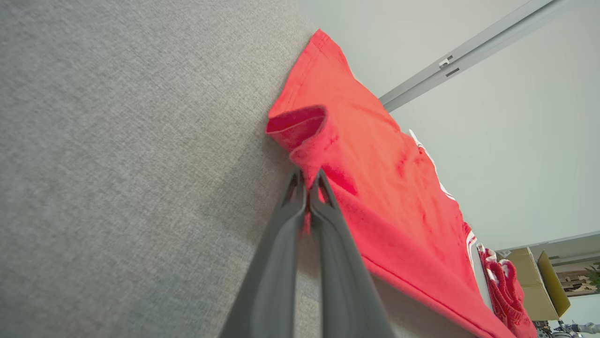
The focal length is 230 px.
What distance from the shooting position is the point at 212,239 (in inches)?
4.45

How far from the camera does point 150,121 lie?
11.1cm

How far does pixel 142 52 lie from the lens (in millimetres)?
121

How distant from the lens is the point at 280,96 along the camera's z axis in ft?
0.596

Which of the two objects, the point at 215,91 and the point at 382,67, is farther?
the point at 382,67

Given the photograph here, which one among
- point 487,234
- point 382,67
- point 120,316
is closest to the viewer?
point 120,316

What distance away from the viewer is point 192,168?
0.118 m

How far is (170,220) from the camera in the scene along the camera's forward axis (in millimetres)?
104

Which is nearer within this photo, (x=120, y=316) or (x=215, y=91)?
(x=120, y=316)

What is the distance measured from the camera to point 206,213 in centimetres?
11.5

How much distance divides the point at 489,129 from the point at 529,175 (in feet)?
0.824

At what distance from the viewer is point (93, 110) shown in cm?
9.7

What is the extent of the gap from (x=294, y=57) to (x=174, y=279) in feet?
0.695

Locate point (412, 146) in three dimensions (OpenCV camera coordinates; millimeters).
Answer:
(160, -24, 327)

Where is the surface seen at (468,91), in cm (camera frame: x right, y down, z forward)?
(47.0, -20.1, 63.3)

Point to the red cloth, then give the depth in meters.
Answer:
(374, 173), 0.228 meters

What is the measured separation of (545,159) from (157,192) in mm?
1028

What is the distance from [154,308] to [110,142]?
72 mm
